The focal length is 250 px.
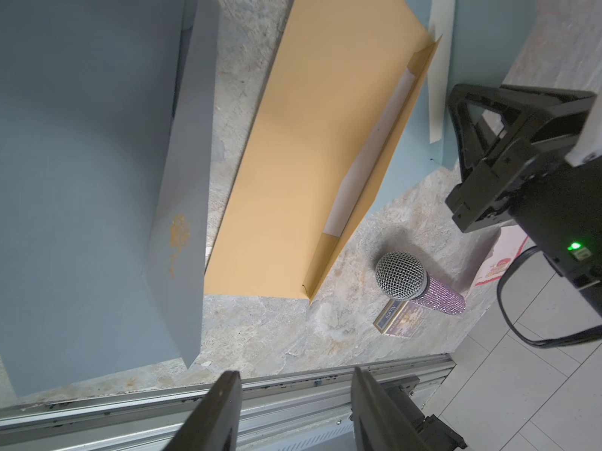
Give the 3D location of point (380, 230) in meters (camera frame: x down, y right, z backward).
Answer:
(0.005, 0.081, -0.260)

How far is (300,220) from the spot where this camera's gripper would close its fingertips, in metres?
0.123

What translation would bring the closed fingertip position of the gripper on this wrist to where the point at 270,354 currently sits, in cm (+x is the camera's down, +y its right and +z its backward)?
(7.4, -3.1, -16.8)

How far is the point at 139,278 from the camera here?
0.156m

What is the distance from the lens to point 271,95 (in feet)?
0.493

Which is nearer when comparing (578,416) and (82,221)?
(82,221)

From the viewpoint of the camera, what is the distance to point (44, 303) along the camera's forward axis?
13.5cm

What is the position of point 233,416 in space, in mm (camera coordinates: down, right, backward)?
(59, -22, -80)

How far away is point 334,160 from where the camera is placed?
0.631 feet

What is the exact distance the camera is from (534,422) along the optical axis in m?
0.544

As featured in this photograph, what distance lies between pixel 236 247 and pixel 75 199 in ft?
0.301

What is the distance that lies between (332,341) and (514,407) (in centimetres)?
58.9

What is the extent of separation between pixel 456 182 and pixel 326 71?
21.2 centimetres

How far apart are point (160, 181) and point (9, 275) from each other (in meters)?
0.084

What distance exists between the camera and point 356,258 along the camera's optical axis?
26.2 cm

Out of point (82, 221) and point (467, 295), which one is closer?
point (82, 221)

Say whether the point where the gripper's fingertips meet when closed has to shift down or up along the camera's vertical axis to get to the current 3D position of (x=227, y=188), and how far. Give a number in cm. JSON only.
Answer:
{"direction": "up", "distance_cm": 7.7}

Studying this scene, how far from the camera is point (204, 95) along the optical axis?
5.23 inches

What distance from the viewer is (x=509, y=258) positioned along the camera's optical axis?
0.472 meters

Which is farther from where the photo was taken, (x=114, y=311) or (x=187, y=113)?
(x=114, y=311)

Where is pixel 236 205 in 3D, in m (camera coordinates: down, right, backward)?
(-0.012, -0.044, -0.169)

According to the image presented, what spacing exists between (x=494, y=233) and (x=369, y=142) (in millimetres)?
344

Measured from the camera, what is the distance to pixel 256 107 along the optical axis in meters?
0.150

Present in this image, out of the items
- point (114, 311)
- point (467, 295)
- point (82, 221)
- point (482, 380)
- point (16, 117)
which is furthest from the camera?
point (482, 380)

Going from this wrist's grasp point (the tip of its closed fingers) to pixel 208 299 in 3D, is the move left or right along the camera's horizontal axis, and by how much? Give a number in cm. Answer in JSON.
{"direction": "left", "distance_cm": 7.0}

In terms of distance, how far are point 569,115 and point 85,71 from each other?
0.254m

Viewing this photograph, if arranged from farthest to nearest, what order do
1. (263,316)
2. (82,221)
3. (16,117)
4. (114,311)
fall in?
(263,316) → (114,311) → (82,221) → (16,117)
